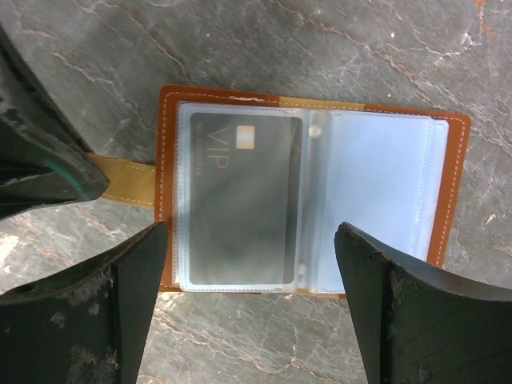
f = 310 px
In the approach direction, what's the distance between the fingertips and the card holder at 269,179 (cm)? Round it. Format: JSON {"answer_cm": 2}
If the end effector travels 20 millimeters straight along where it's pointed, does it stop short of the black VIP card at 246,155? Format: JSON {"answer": true}
